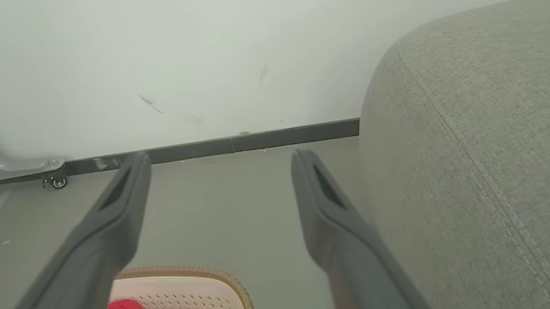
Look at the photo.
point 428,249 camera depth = 30.6 cm
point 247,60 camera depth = 74.2 cm
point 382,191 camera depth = 42.6 cm
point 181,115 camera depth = 81.7 cm
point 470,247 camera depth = 26.4 cm
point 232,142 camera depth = 86.6 cm
